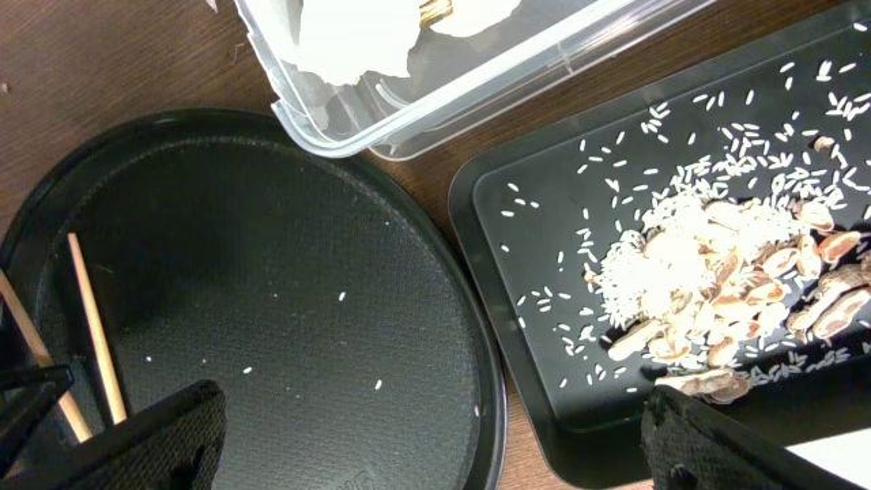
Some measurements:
1. In 3D, how far are the fingertips from the small black tray at 809,407, in centimeters? Round it.
25
